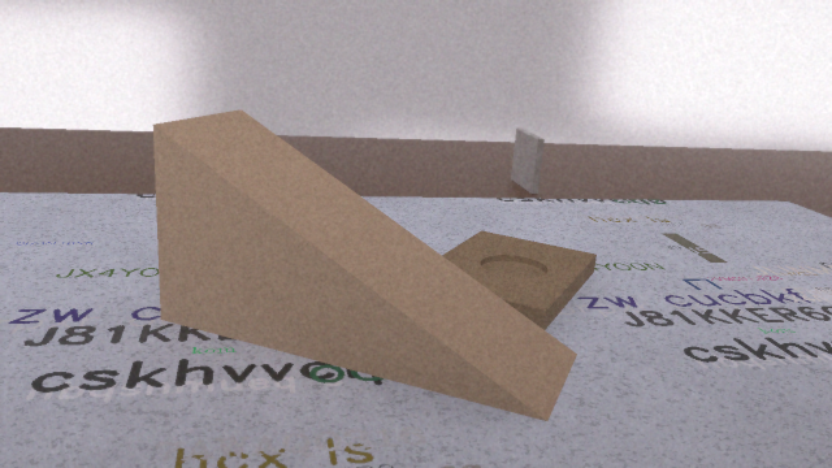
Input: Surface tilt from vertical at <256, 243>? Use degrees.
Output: 0
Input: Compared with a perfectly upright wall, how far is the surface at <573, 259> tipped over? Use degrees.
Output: 90
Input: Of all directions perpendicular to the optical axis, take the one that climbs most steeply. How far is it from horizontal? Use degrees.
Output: 73
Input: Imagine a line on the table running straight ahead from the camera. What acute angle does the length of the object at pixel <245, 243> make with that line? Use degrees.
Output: 69
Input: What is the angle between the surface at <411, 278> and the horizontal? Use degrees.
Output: 27
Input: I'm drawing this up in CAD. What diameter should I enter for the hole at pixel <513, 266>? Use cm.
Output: 3
